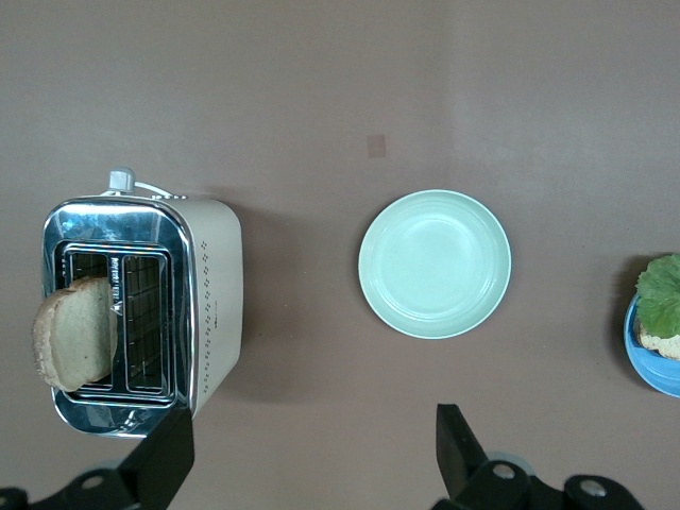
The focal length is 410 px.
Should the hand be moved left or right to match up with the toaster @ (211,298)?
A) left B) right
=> A
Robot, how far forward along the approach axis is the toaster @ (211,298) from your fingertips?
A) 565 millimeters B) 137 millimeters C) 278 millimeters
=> C
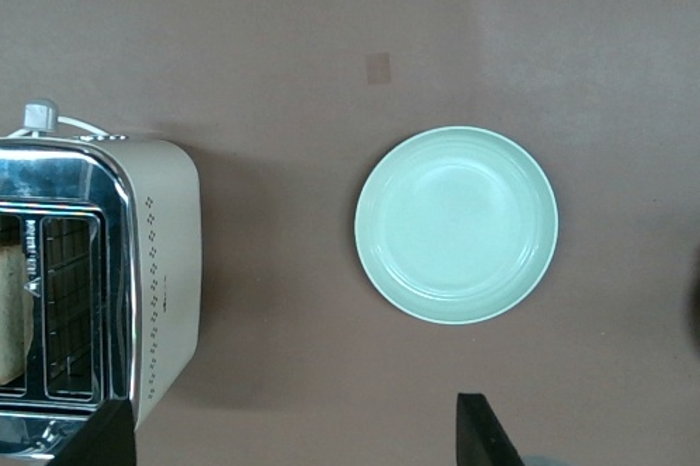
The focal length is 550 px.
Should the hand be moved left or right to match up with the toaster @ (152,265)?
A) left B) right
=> A
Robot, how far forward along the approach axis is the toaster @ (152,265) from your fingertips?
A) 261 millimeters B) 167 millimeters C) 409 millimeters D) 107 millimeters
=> A
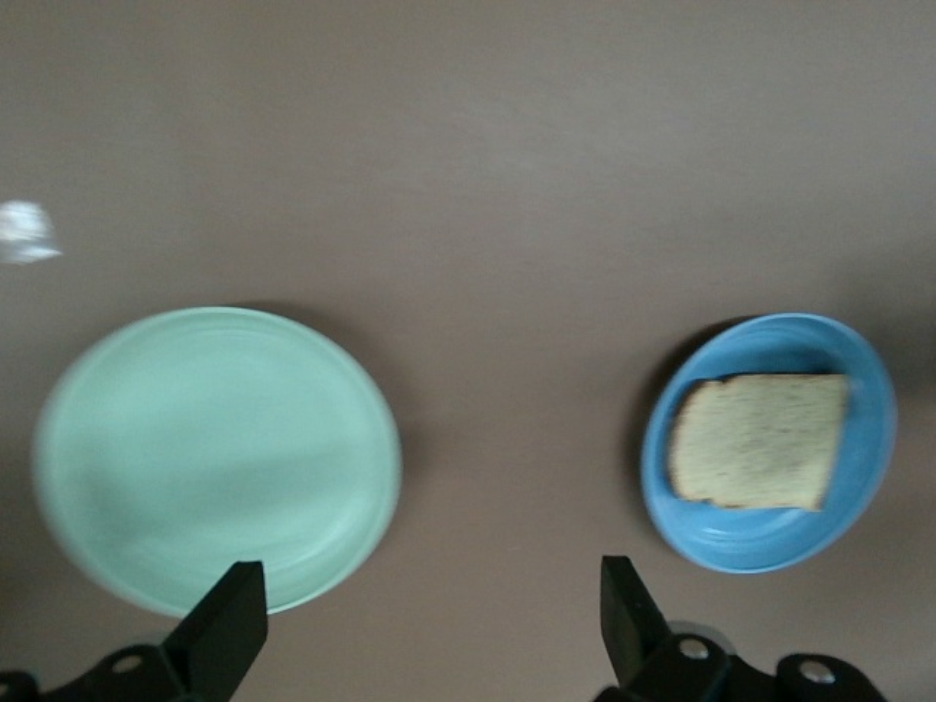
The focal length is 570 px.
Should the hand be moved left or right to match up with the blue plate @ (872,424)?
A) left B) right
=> B
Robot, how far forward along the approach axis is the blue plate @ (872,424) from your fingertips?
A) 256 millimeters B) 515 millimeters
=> A
